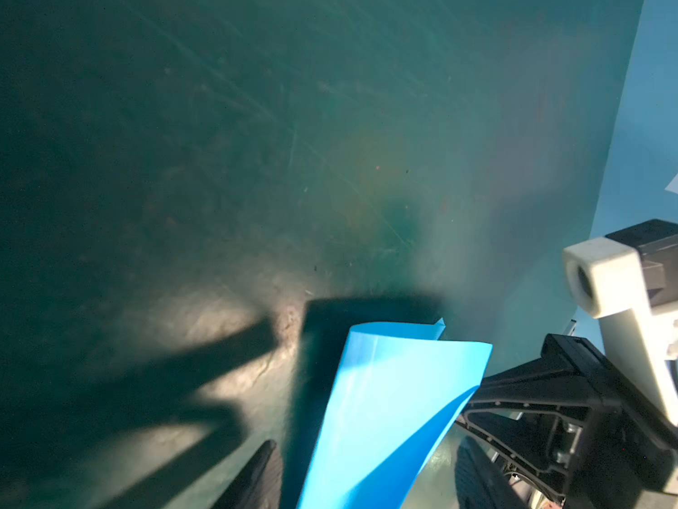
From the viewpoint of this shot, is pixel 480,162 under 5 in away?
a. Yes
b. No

b.

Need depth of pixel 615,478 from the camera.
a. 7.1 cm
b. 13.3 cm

b.

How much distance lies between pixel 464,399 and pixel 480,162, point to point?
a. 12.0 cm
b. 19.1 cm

a.

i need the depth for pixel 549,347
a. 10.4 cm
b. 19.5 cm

b.

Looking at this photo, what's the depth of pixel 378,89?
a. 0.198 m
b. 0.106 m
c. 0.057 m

b.

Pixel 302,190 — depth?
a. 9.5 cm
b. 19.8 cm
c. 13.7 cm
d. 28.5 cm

a.

